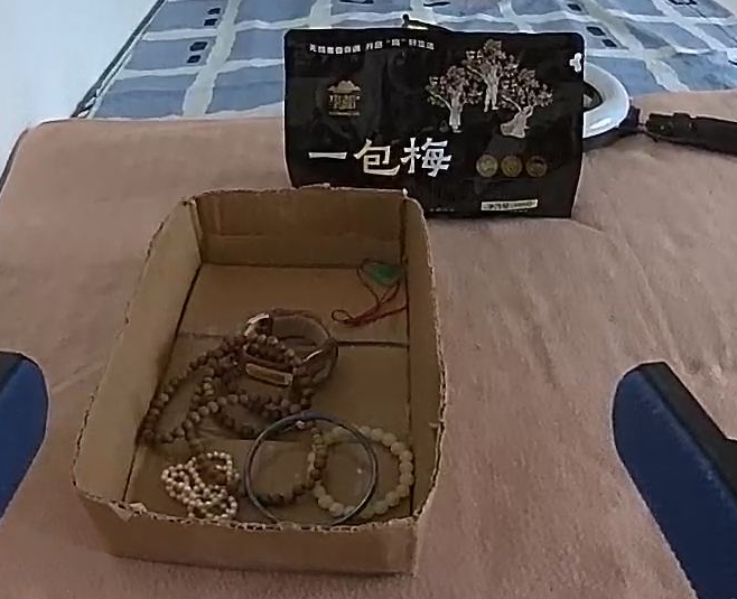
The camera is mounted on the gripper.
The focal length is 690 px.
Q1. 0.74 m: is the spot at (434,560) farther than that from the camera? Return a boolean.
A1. False

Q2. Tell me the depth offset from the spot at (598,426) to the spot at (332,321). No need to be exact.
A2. 0.07 m

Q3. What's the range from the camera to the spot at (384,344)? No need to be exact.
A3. 0.45 m

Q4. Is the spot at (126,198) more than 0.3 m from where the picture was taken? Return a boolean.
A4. True

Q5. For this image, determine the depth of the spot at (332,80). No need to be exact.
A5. 0.51 m

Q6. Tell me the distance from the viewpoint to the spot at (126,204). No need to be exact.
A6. 0.58 m

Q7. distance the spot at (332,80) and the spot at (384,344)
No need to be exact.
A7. 0.21 m

